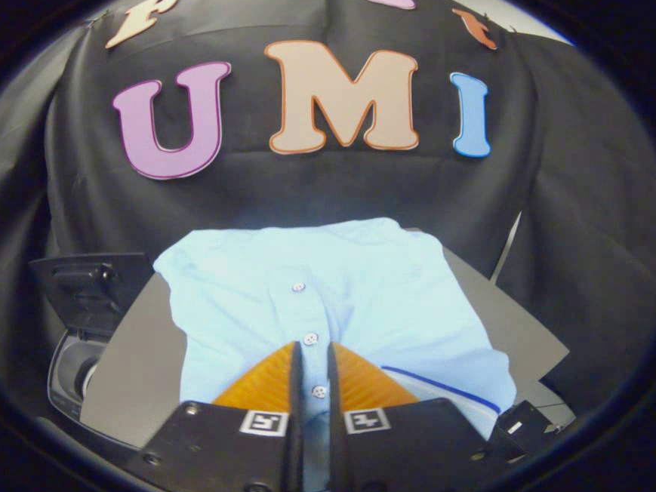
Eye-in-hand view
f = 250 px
Prompt: Estimate the distance between the camera and the point at x=222, y=146.
Response: 422 millimeters

Prompt: What's the depth of the point at x=269, y=144 in this frame?
Response: 435 millimeters

Prompt: Tell me the distance from the camera to the point at x=204, y=195.
Response: 467 millimeters

Prompt: Depth to the point at x=157, y=236, please.
Response: 484 millimeters

Prompt: how far away is the point at x=269, y=144 from the point at x=204, y=195
Response: 182 millimeters

